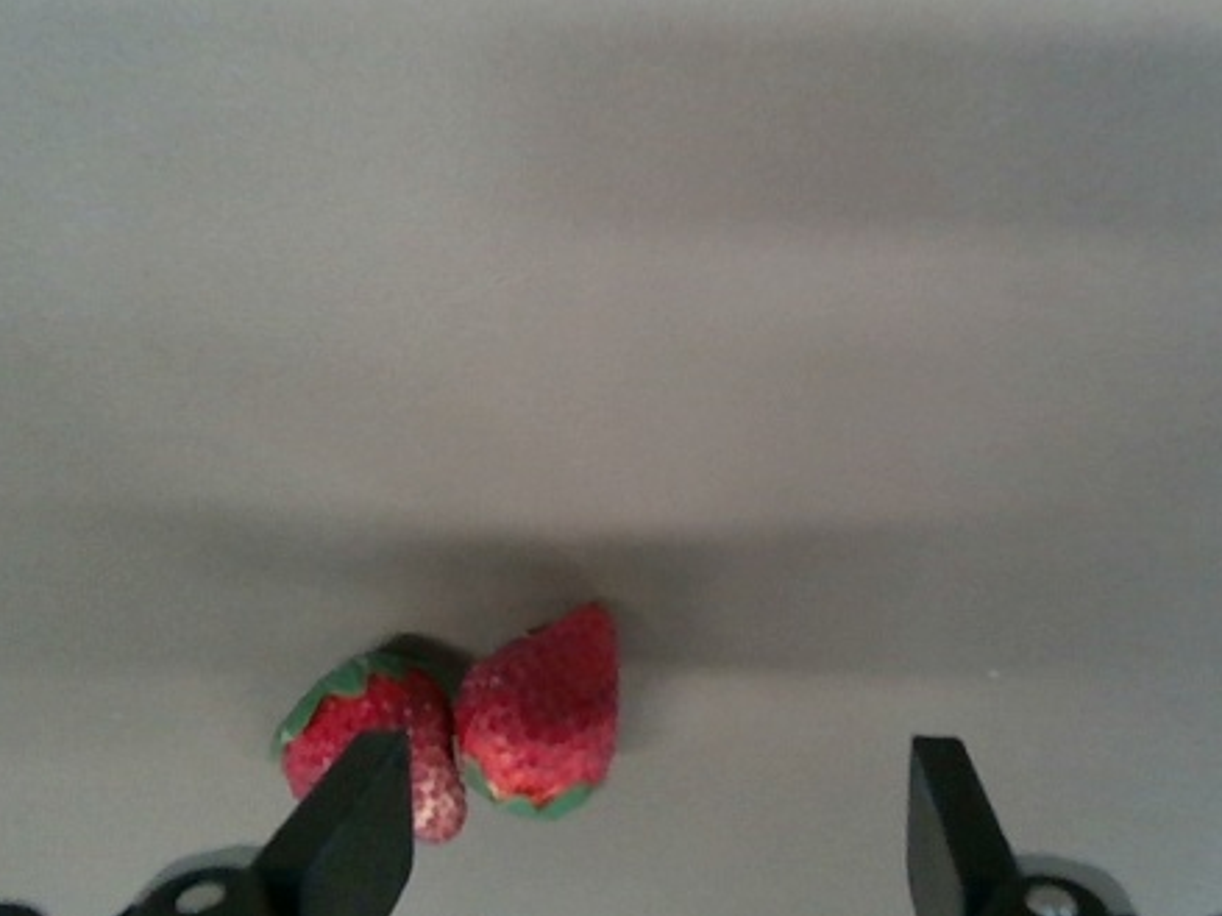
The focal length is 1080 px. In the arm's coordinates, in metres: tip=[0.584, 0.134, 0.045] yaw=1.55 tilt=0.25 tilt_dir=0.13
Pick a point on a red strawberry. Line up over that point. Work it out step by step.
Red strawberry: at (538, 705)
Spot straight below the gripper: (671, 599)
Error right in the image ≈ -0.024 m
Error up in the image ≈ -0.007 m
Image right, in the arm's axes = (cos(yaw), sin(yaw)) = (cos(1.55), sin(1.55)) = (0.021, 1.000)
Image up, in the arm's axes = (-sin(yaw), cos(yaw)) = (-1.000, 0.021)
Move = error right × image right + error up × image up = -0.024 × (0.021, 1.000) + (-0.007) × (-1.000, 0.021) = (0.006, -0.024) m
New position = tip + move = (0.584, 0.134) + (0.006, -0.024) = (0.590, 0.110) m
Length of the move = √(0.006² + (-0.024)²) = 0.025 m
Lined up before moving (within 0.02 m)? 0.025 ≥ 0.02, so no
